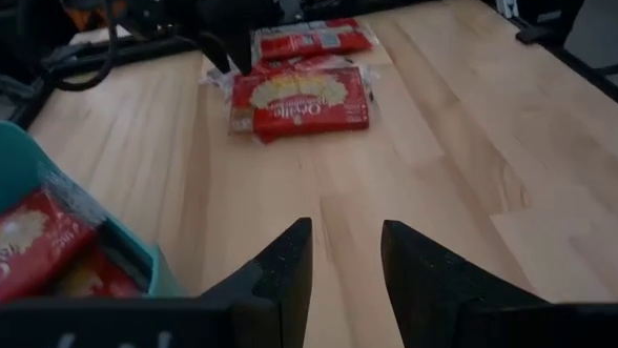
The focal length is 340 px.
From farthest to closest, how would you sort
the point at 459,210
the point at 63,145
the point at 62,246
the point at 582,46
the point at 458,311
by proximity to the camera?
the point at 582,46 > the point at 63,145 > the point at 459,210 > the point at 62,246 > the point at 458,311

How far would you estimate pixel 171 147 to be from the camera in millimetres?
402

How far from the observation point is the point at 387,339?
0.744 ft

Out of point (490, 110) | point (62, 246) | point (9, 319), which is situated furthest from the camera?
point (490, 110)

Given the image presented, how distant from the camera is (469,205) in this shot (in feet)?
0.945

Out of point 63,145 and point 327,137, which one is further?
point 63,145

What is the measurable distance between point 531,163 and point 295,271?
0.317m

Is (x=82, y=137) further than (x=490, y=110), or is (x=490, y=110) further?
(x=82, y=137)

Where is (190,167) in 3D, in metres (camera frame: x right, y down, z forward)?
(-0.128, -0.007, 0.374)

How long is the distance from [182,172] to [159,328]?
1.174 feet

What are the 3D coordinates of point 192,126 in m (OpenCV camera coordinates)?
(-0.142, -0.058, 0.423)

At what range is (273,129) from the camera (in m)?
0.371

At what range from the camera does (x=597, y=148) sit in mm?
308

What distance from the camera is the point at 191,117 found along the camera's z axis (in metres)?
0.437

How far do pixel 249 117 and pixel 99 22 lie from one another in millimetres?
2496

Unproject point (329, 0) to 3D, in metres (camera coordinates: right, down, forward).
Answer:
(0.035, -0.289, 0.567)

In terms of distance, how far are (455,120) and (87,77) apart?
0.554 meters

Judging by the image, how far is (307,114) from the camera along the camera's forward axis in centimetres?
37.2

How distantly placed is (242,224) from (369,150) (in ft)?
0.482

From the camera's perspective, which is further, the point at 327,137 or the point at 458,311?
the point at 327,137

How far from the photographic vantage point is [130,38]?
23.43 inches

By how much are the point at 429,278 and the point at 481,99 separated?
1.209 feet

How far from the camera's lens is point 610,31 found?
1930 millimetres
